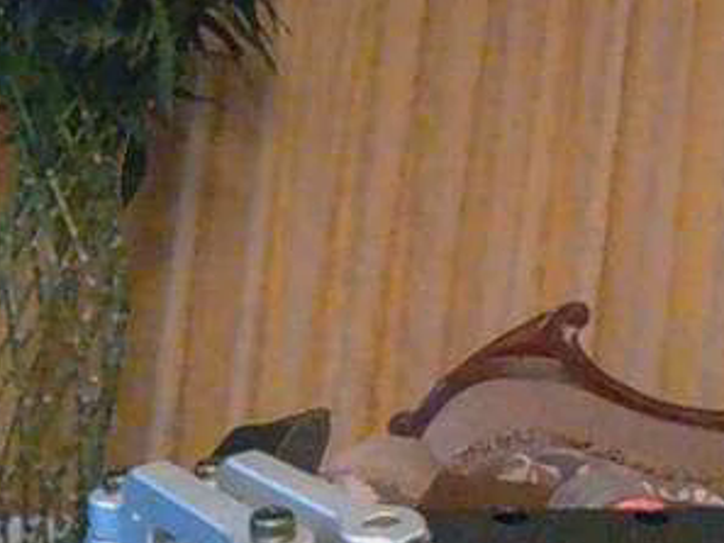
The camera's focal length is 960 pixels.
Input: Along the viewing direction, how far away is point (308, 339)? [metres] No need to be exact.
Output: 2.6
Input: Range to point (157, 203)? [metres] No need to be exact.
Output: 2.6
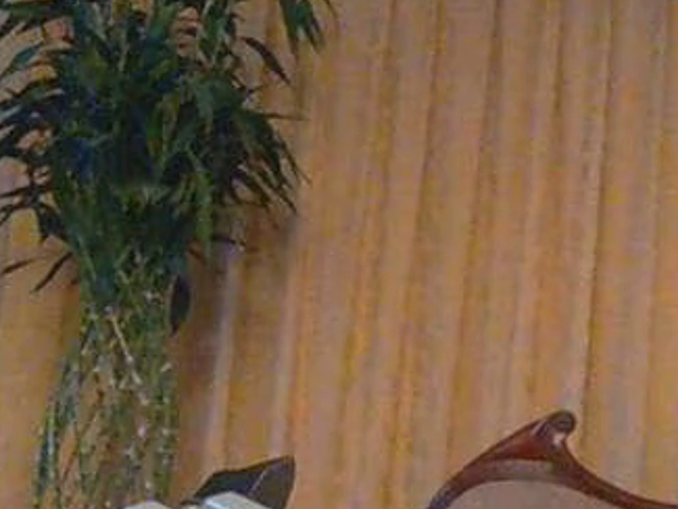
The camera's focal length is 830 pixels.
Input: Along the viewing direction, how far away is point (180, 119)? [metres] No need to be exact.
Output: 1.9
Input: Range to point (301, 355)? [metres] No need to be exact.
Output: 2.5
